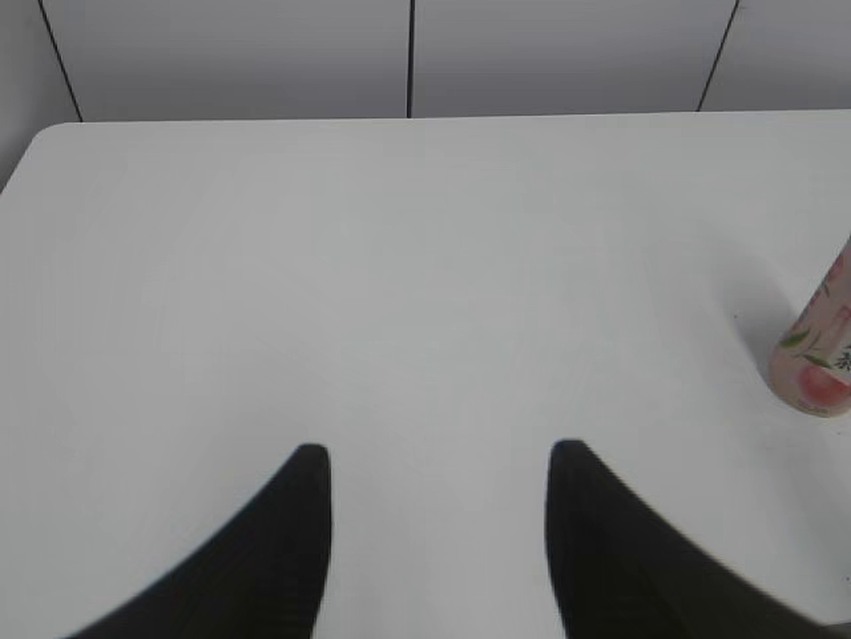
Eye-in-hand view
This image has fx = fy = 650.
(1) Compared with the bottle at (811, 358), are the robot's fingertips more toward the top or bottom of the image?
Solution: bottom
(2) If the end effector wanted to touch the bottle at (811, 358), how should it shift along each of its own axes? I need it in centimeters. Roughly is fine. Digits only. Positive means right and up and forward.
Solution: (25, -12, 30)
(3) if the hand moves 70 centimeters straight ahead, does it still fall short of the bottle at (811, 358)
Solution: nope
